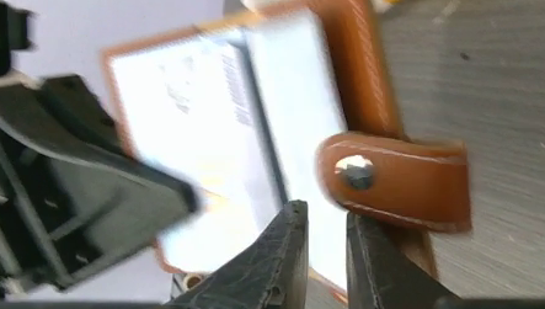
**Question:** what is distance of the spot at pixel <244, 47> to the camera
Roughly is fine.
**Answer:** Maybe 184 millimetres.

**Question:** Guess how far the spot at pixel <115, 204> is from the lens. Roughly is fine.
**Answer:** Roughly 240 millimetres.

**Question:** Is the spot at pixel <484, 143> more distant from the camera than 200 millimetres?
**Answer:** Yes.

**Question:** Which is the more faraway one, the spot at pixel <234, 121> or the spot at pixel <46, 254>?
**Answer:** The spot at pixel <46, 254>, by depth.

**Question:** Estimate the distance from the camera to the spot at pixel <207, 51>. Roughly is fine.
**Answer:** Estimated at 194 millimetres.

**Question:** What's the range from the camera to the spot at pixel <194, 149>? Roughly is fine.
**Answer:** That's 211 millimetres.

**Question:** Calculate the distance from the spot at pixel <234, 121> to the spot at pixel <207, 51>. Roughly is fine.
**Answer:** Just about 27 millimetres.

